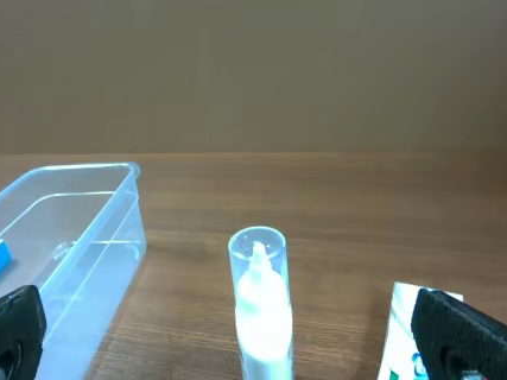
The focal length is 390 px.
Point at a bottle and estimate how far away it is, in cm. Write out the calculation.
Pixel: (257, 242)
Edge pixels: (235, 306), (289, 301)
Span in pixels = √((289 − 235)² + (306 − 301)²) = 54 px
Actual span ≈ 2.8 cm
Depth = focal length × actual span ÷ span in pixels = 390 × 2.8 ÷ 54 = 20.2 cm
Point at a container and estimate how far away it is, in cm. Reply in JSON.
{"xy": [64, 217], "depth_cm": 42.9}
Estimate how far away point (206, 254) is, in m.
0.405
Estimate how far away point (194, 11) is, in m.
0.547
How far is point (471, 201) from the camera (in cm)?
44.1
